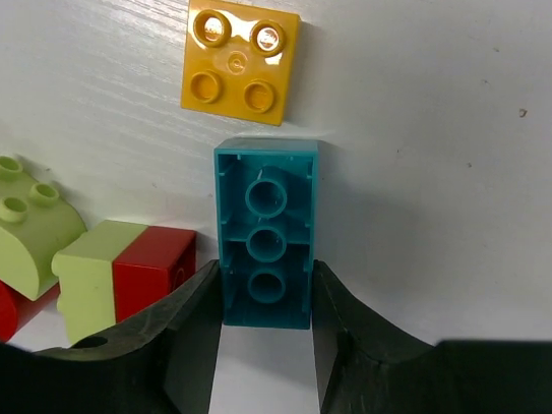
Am I right that the spot at (436,339) is closer to the camera than the spot at (379,44), or not?
A. Yes B. No
Answer:
B. No
i need the depth for the spot at (205,273)
A. 87 millimeters B. 127 millimeters
Answer:
B. 127 millimeters
Length of the straight line joining the spot at (430,233) and the spot at (436,339)?
A. 48 millimeters B. 78 millimeters C. 30 millimeters D. 127 millimeters
Answer:
A. 48 millimeters
Give me the depth of the spot at (162,187).
A. 233 millimeters B. 359 millimeters C. 551 millimeters D. 152 millimeters
Answer:
D. 152 millimeters
I want to know how far the spot at (430,233) is from the camera.
A. 80 millimeters B. 147 millimeters
Answer:
B. 147 millimeters
